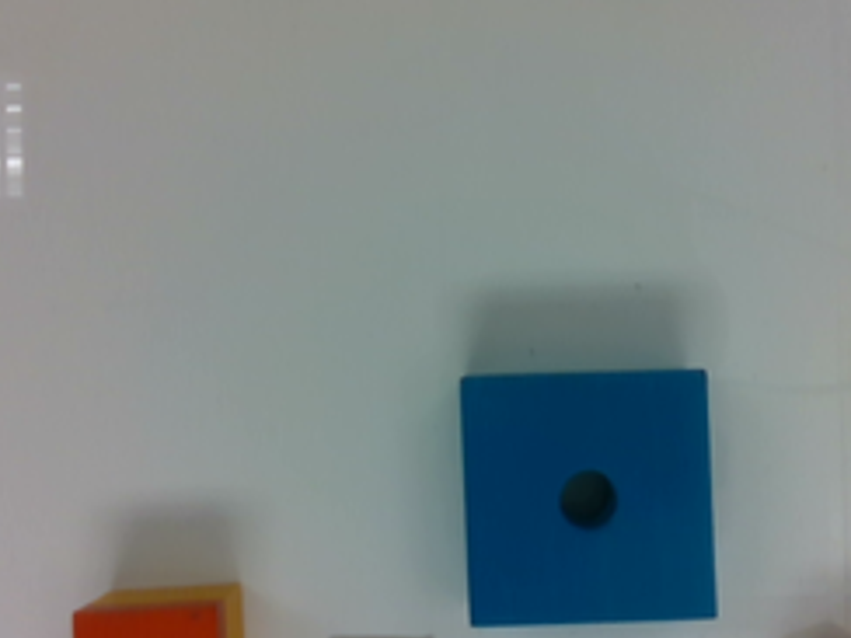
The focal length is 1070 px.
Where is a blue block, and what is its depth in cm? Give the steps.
Pixel: (587, 465)
Edge pixels: (584, 373), (593, 620)
Size in the image = √((593 − 584)² + (620 − 373)²) = 247 px
Actual size ≈ 6.9 cm
Distance = focal length × actual size / size in the image = 1070 × 6.9 / 247 = 29.9 cm
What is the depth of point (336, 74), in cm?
32.4
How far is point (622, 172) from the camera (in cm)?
32.4
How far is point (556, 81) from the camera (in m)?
0.324
